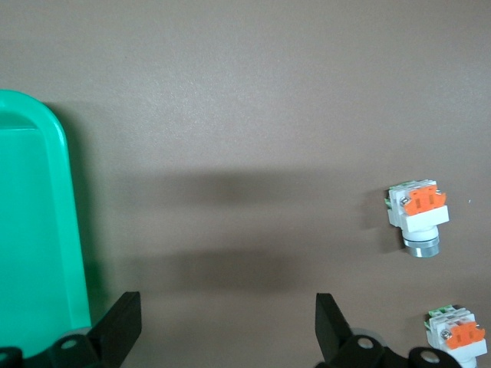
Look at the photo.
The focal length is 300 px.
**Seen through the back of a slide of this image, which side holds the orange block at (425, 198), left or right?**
left

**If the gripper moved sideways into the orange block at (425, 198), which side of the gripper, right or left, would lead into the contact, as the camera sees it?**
right

